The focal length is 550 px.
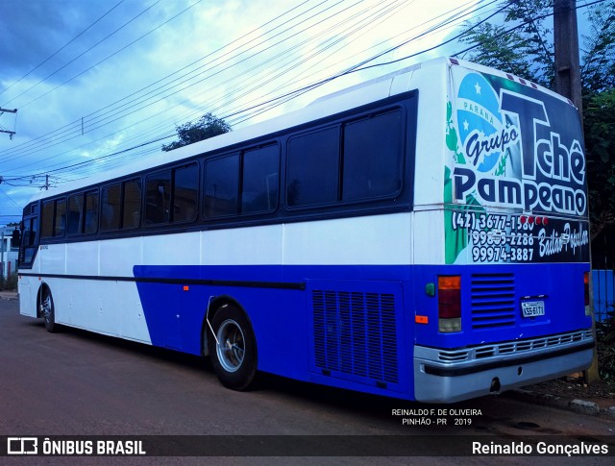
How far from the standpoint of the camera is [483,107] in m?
5.21

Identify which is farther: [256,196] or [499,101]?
[256,196]

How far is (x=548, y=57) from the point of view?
29.1 feet

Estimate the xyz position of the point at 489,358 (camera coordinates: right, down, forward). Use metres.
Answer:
(1.64, 1.14, 4.94)

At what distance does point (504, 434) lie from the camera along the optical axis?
5449 mm

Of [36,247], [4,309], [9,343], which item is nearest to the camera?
[9,343]

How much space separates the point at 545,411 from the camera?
6.26 meters

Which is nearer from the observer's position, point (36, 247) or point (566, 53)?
point (566, 53)

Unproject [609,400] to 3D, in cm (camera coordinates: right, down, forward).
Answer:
(357, 198, 648)

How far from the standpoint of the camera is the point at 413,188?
4965 millimetres

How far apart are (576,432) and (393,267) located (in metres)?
2.60

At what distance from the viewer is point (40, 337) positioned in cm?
1233

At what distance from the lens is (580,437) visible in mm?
5379

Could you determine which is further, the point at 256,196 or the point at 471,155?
the point at 256,196

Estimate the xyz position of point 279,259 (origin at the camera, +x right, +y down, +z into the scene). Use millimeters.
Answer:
(-332, 315, 6418)

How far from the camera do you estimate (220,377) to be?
745cm

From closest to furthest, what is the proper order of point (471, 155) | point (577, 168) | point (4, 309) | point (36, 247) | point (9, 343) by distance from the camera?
point (471, 155), point (577, 168), point (9, 343), point (36, 247), point (4, 309)

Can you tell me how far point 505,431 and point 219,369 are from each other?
147 inches

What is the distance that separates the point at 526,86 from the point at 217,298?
459 cm

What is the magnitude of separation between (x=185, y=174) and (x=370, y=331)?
170 inches

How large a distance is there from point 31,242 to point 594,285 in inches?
506

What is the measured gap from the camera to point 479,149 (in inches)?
200

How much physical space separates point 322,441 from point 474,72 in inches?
149
